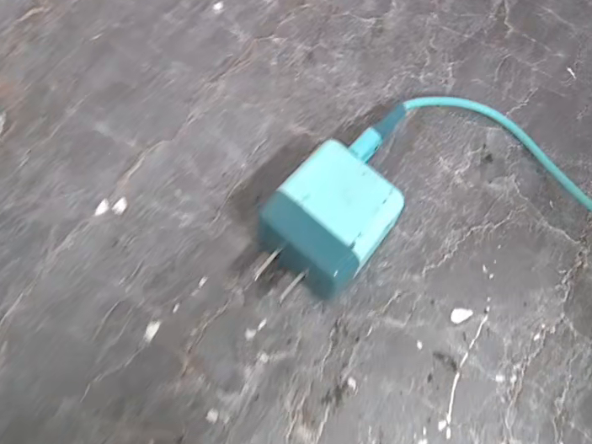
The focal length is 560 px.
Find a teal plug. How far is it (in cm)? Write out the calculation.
Position in the image: (333, 211)
Edges: (284, 266), (374, 170)
Apparent size = √((374 - 284)² + (266 - 170)²) = 132 px
True size ≈ 4.9 cm
Distance = focal length × true size / apparent size = 560 × 4.9 / 132 = 20.8 cm
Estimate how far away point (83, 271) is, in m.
0.22
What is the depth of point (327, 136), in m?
0.25
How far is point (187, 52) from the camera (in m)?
0.26
